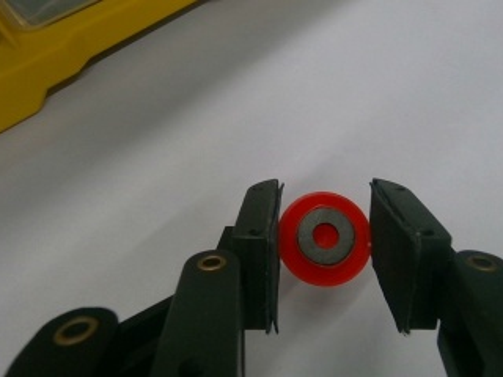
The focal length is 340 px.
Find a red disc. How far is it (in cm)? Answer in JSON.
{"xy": [318, 274], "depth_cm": 9.0}
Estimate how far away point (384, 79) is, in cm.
17.7
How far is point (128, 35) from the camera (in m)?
0.169
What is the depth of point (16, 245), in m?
0.128
